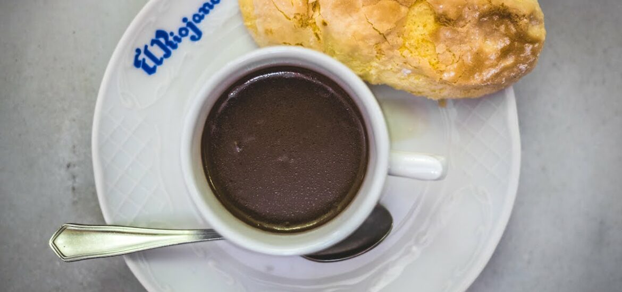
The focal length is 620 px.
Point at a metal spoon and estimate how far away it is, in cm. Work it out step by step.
Pixel: (154, 239)
Edge pixels: (50, 241), (385, 237)
Span in the image = √((385 − 50)² + (241 − 237)²) = 335 px
True span ≈ 13.9 cm
Distance = focal length × true span ÷ span in the image = 620 × 13.9 ÷ 335 = 25.7 cm
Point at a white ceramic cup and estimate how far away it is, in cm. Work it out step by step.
Pixel: (369, 182)
Edge pixels: (181, 145), (444, 170)
Span in the image = √((444 − 181)² + (170 − 145)²) = 264 px
True span ≈ 9.9 cm
Distance = focal length × true span ÷ span in the image = 620 × 9.9 ÷ 264 = 23.2 cm
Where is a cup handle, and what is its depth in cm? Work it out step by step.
Pixel: (417, 165)
Edge pixels: (388, 162), (446, 169)
Span in the image = √((446 − 388)² + (169 − 162)²) = 58 px
True span ≈ 2.1 cm
Distance = focal length × true span ÷ span in the image = 620 × 2.1 ÷ 58 = 22.4 cm
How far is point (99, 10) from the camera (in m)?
0.307
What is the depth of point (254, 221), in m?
0.250
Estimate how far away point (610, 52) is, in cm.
31.2
